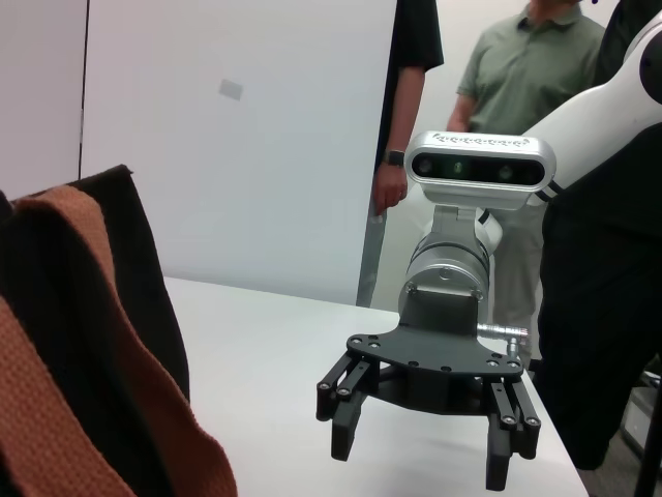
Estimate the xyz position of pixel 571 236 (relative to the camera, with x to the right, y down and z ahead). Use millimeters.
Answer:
(439, -26, 1126)

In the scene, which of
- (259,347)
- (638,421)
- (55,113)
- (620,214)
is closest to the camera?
(259,347)

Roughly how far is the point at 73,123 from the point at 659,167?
879mm

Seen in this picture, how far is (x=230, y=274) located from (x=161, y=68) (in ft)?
0.922

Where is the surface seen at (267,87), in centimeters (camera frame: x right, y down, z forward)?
(-7.3, -21.0, 80.7)

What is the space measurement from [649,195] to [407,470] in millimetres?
804

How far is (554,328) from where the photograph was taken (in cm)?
116.9

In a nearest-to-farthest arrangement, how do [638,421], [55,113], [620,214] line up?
[55,113], [620,214], [638,421]

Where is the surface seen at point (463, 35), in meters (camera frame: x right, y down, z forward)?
(0.418, -0.646, 1.899)

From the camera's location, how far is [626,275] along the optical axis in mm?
1076

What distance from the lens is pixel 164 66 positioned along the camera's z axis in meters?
0.815

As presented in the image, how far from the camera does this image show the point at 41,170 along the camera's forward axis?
0.786 metres

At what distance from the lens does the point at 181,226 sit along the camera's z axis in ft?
2.778

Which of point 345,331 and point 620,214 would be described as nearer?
point 345,331

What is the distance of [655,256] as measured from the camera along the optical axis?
105.1 centimetres

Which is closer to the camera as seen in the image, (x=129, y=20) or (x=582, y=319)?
(x=129, y=20)

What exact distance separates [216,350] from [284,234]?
27.6 cm

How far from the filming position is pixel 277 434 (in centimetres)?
44.5

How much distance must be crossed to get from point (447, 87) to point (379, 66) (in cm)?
121.5

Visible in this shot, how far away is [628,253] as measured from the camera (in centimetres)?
106.6

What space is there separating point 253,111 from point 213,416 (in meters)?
0.465

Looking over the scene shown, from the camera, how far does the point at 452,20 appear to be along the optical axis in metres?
1.891
